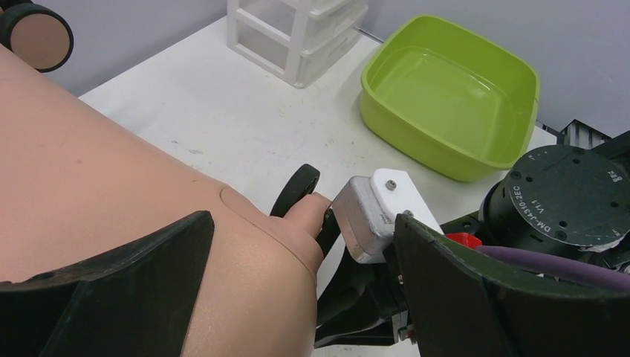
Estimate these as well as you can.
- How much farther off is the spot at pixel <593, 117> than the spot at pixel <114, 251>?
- Around 58.3 centimetres, I think.
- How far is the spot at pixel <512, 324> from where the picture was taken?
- Roughly 6.0 centimetres.
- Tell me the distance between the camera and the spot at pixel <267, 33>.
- I'd say 51.9 centimetres.
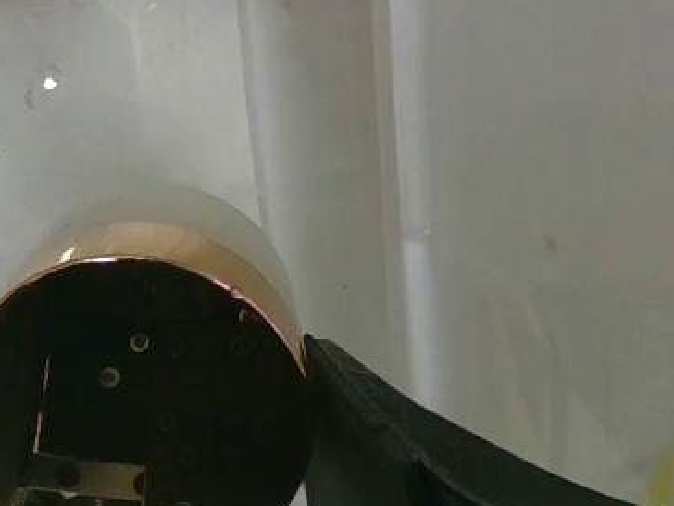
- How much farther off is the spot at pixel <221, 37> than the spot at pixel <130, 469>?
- Around 7.5 centimetres, I think.
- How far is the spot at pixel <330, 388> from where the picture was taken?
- Roughly 12.4 centimetres.
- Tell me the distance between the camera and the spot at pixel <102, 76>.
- I'd say 18.6 centimetres.
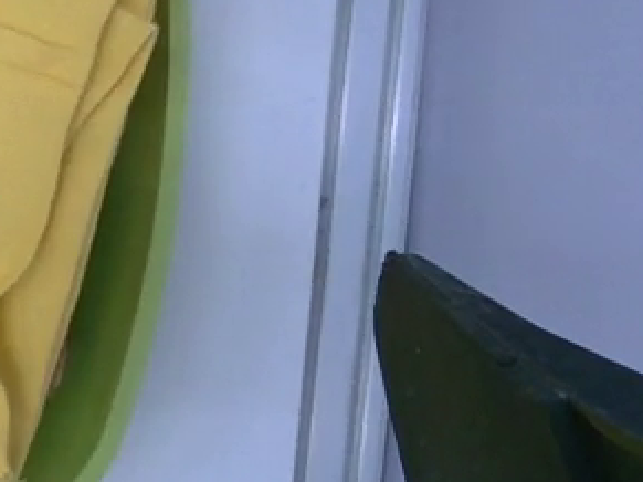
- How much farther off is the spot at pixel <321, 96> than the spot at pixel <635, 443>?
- Around 40.0 centimetres, I think.
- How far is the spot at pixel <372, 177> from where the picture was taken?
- Roughly 50.3 centimetres.
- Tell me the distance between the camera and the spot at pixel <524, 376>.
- I'd say 9.8 centimetres.
